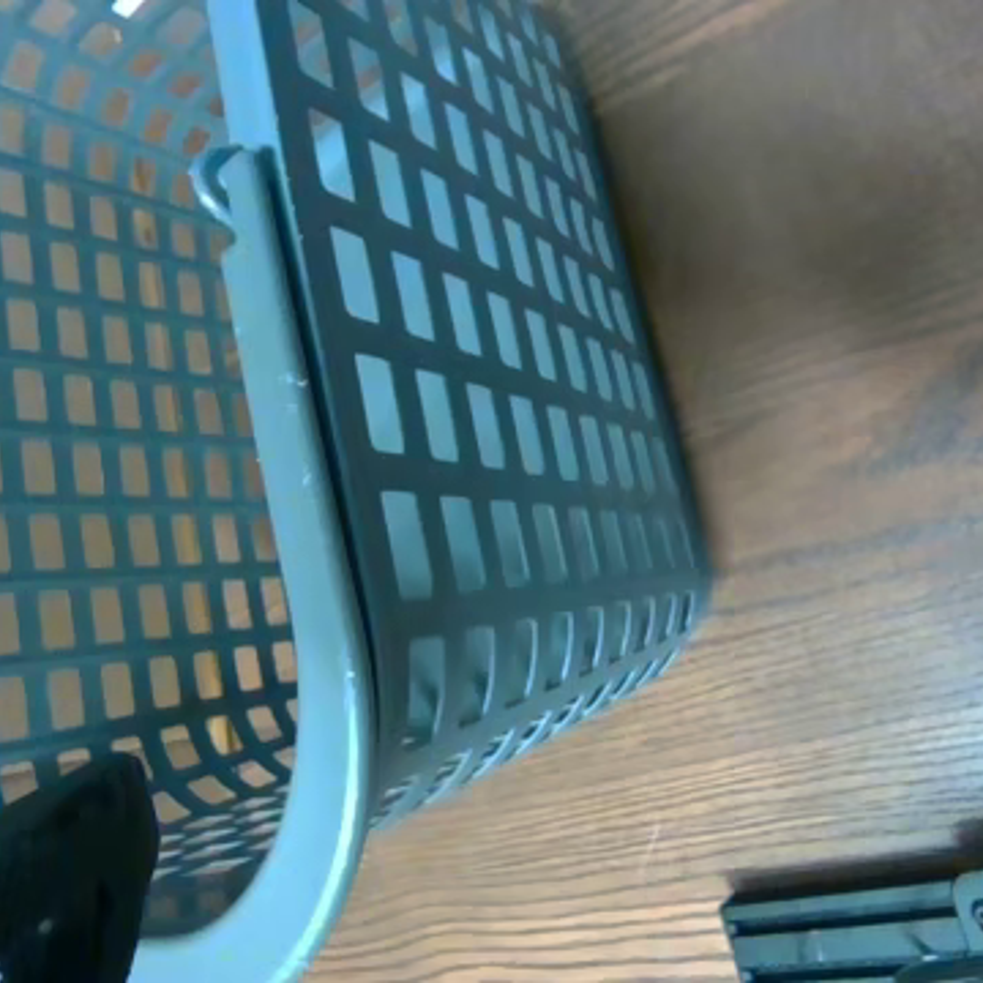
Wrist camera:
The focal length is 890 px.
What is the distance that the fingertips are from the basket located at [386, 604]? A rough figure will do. 3 in
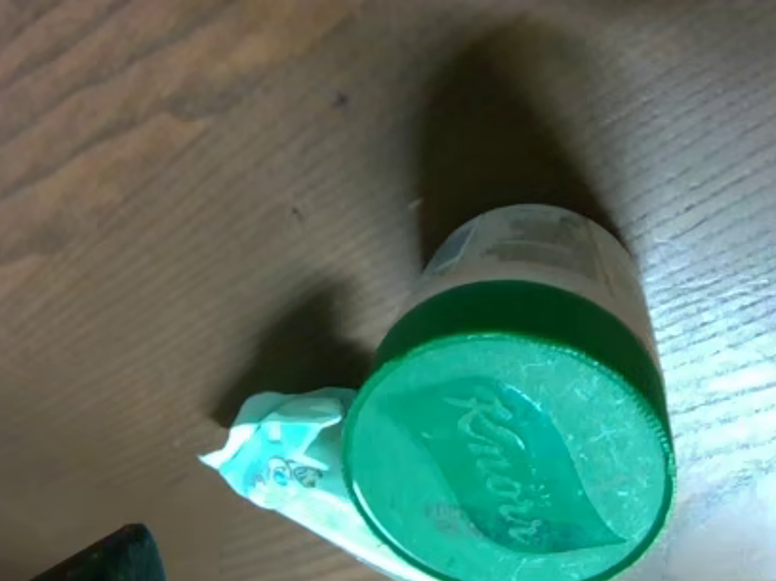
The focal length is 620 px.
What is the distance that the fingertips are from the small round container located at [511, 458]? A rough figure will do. 1 in
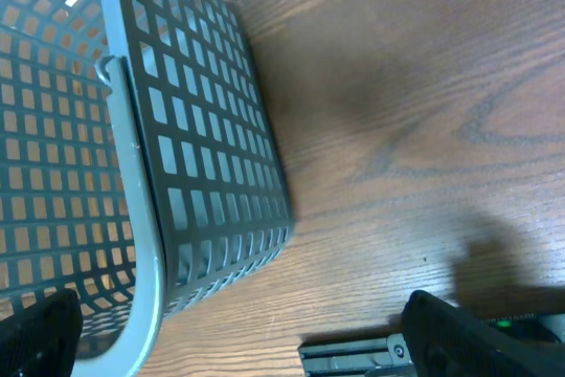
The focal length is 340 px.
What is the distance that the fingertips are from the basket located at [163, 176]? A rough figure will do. 4 in
